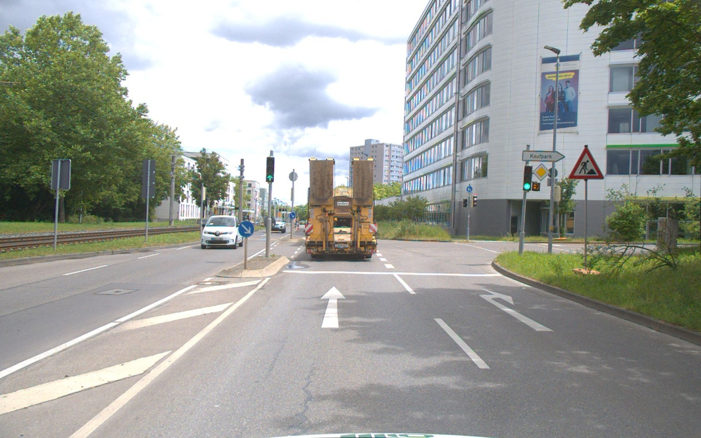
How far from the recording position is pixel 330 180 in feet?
66.5

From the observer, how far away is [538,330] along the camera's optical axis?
833 centimetres

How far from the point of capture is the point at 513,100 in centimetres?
5360

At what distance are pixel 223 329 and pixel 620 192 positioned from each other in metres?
40.2

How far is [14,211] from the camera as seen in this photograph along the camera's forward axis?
5809cm

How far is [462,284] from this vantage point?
14023 mm

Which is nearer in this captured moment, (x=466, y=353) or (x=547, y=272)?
(x=466, y=353)

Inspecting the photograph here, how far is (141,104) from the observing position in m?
53.6

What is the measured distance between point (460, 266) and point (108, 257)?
41.6 ft

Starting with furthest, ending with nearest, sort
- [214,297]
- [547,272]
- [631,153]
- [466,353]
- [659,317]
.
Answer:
[631,153]
[547,272]
[214,297]
[659,317]
[466,353]

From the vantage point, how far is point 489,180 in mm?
55772

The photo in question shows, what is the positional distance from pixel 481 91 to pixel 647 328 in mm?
51644

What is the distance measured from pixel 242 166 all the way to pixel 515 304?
6403 centimetres

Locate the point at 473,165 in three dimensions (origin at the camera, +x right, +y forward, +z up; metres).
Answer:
(11.71, 58.82, 4.79)

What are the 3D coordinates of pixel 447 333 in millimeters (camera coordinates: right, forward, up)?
(1239, 8031, -1534)

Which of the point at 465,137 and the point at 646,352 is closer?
the point at 646,352

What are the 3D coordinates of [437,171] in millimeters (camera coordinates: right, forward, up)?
(10443, 75659, 5339)

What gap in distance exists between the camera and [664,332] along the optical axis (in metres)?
8.29

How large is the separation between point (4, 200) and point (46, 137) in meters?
14.9

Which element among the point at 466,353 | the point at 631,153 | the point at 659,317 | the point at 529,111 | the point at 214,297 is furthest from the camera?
the point at 529,111

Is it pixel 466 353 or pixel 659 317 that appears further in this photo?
pixel 659 317

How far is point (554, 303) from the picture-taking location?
11031 millimetres

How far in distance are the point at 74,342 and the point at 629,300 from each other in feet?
28.3
